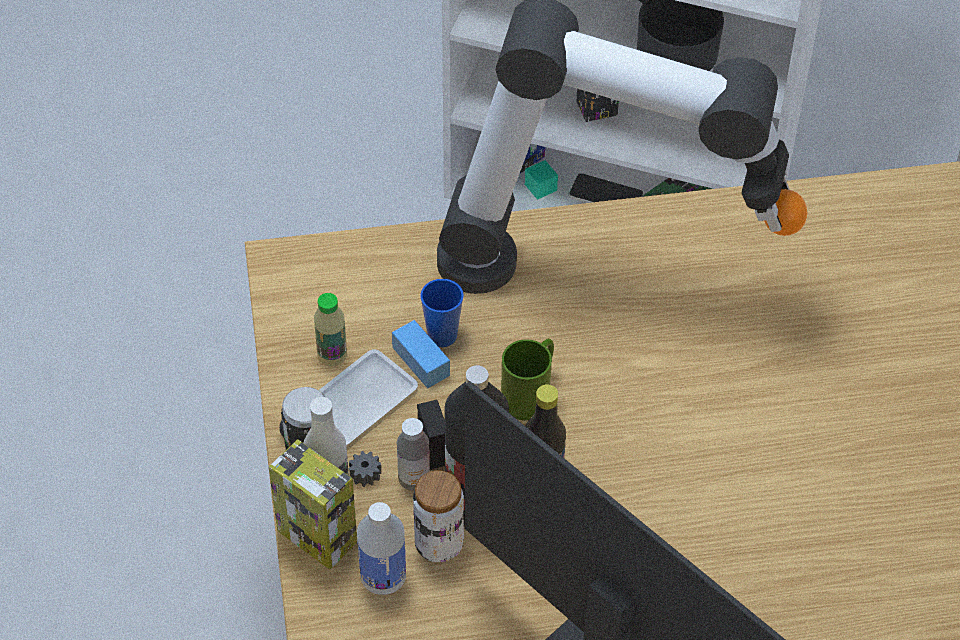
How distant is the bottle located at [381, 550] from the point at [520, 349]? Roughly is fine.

Roughly 0.4 metres.

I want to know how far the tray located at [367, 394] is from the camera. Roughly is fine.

Roughly 3.0 metres.

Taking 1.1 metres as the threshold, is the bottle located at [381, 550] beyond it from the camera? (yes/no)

Yes.

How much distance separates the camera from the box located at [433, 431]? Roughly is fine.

Roughly 2.8 metres.

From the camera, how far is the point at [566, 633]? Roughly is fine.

Roughly 2.7 metres.

